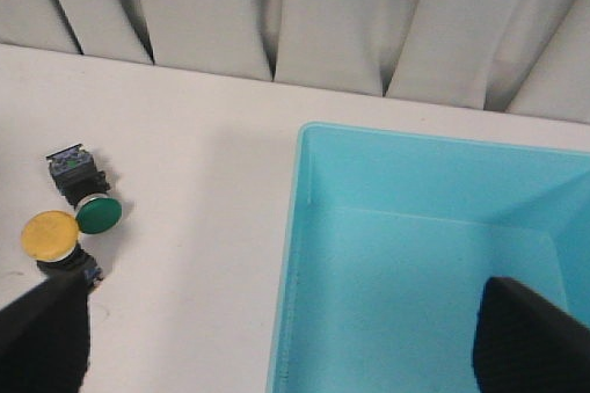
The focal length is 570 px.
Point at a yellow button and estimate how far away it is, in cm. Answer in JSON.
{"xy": [50, 232], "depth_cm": 39.6}
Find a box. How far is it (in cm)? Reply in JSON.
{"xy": [406, 220], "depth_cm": 50.3}
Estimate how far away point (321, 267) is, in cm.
47.3
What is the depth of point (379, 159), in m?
0.451
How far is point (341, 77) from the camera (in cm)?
57.9
